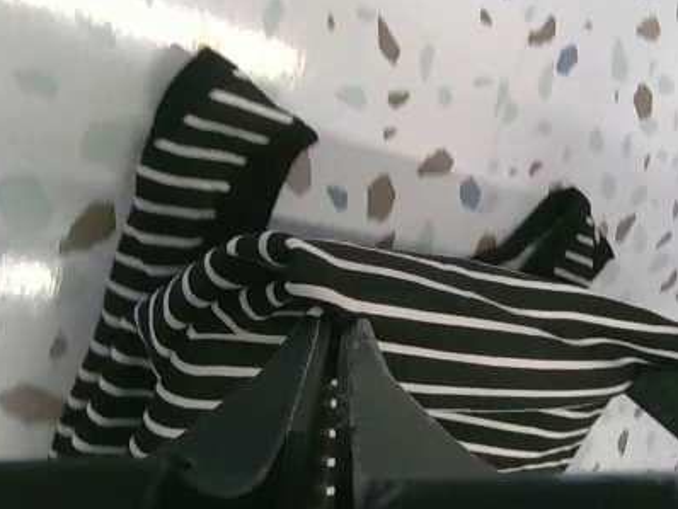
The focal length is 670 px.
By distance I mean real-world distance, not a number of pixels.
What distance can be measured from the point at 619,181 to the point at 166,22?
256 mm

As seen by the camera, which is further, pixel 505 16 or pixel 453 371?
pixel 505 16

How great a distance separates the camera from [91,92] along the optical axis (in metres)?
0.195

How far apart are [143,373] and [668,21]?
12.21 inches

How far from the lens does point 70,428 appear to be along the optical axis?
21.8cm

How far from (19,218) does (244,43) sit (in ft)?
0.286

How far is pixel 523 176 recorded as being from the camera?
0.307 meters

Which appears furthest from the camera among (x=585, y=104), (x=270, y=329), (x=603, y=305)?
(x=585, y=104)

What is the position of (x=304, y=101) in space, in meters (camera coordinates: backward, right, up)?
(-0.233, -0.012, 0.054)

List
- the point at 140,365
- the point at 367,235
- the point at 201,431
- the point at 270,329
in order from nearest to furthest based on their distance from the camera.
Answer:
the point at 201,431, the point at 270,329, the point at 140,365, the point at 367,235

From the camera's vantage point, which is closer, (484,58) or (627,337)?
(627,337)

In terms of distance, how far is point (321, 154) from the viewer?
243 mm

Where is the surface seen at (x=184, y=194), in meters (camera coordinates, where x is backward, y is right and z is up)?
(-0.212, -0.049, 0.019)

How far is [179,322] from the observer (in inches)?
7.66

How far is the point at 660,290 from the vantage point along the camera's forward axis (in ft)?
1.337

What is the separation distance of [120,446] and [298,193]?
0.340 feet

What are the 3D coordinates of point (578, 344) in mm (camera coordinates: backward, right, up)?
(-235, 86, -32)

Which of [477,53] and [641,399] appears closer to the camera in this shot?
[641,399]

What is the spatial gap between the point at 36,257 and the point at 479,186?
18.1cm

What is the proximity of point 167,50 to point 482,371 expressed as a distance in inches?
5.63

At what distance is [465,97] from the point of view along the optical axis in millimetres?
274

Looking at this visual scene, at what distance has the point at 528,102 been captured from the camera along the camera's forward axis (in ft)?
0.970

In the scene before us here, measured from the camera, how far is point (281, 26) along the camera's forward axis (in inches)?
8.68
